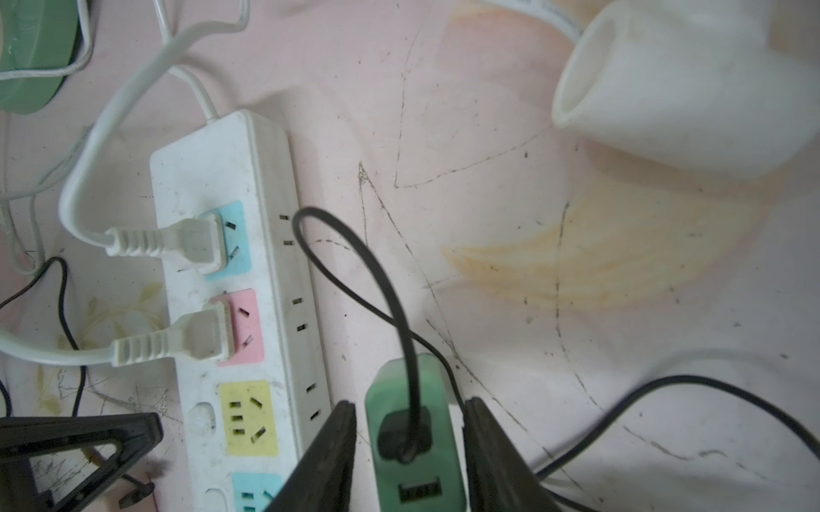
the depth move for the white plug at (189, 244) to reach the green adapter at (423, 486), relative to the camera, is closer
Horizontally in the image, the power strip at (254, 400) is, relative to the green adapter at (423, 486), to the left.
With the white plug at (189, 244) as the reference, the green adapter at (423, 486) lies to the right in the picture.
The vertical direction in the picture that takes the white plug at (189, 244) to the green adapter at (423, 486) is down.
